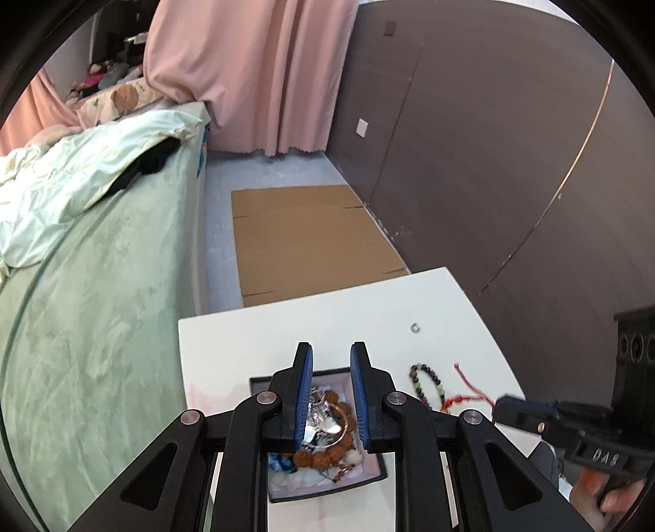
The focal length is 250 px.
Question: What's the depth of the spot at 222,349 in this frame in cm? No need to be exact. Digits only.
Answer: 27

Question: What's the depth of the spot at 293,172 in this frame in cm? No need to be exact. Digits only.
Answer: 144

Question: What's the depth of the jewelry box at 380,475 in this frame in cm? No need to be exact. Digits only.
Answer: 17

Question: What's the depth of the spot at 539,232 in this frame in cm? No need to be exact. Digits only.
Answer: 49

Question: What's the depth of the spot at 202,318 in this frame in cm? No need to be exact. Digits only.
Answer: 29

